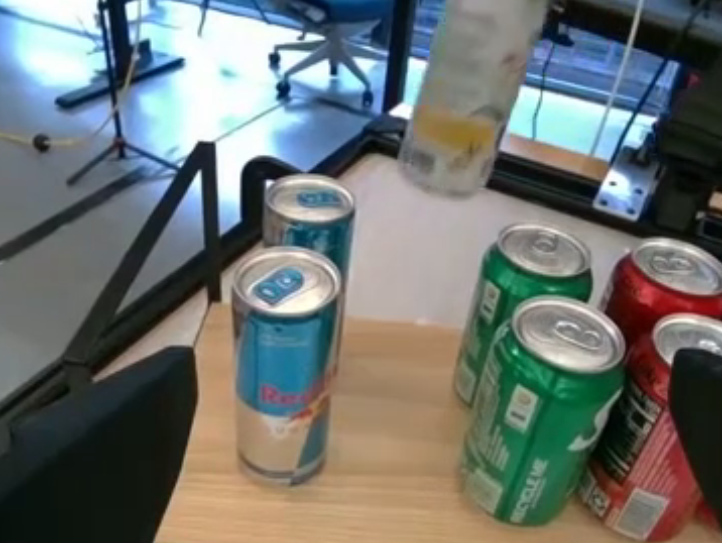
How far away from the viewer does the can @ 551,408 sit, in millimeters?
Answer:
304
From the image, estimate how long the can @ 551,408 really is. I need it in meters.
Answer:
0.127
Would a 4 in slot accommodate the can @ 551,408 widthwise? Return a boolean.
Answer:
true
